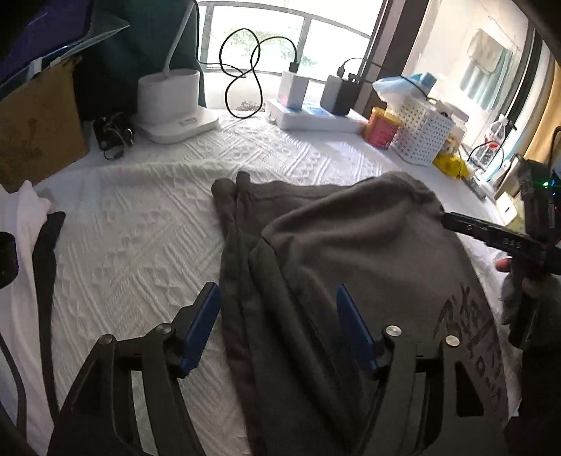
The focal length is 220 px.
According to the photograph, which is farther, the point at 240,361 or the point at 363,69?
the point at 363,69

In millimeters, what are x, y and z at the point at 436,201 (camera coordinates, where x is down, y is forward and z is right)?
(-37, 208, 189)

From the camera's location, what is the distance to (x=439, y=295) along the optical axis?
0.146 metres

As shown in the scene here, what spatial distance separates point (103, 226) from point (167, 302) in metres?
0.093

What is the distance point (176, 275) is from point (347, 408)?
0.457 feet

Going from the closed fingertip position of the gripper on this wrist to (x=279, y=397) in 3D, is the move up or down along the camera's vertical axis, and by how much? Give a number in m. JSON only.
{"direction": "down", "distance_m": 0.057}

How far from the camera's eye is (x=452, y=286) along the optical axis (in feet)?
0.509

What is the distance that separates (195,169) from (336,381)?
21.0 centimetres

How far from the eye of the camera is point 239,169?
0.684 feet

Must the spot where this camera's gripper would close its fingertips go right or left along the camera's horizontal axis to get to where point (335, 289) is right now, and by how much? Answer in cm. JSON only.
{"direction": "right", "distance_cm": 3.7}

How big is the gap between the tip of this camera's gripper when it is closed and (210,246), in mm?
60

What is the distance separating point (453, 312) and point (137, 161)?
1.149ft

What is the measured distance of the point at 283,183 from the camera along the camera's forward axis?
20.5 centimetres

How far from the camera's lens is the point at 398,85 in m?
0.261

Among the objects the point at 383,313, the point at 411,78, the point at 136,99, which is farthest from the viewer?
the point at 411,78

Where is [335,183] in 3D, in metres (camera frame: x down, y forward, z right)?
(-0.055, 0.235, 0.063)

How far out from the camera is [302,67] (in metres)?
1.486

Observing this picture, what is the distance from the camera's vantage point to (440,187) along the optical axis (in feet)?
1.025

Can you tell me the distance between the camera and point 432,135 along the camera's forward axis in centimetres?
28.2

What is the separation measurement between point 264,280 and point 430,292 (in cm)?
14.1

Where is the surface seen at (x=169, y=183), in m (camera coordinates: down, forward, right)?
(-0.046, 0.180, -0.103)

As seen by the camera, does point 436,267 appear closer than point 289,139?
Yes

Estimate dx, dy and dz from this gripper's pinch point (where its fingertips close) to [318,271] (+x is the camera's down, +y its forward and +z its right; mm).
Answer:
(-9, 10, 27)

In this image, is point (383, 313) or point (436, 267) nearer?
point (383, 313)

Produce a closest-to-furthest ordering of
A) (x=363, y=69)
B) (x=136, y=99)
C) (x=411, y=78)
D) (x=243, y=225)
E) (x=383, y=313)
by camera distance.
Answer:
(x=383, y=313) < (x=243, y=225) < (x=136, y=99) < (x=411, y=78) < (x=363, y=69)

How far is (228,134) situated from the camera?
0.256 metres

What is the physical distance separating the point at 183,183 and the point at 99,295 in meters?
0.124
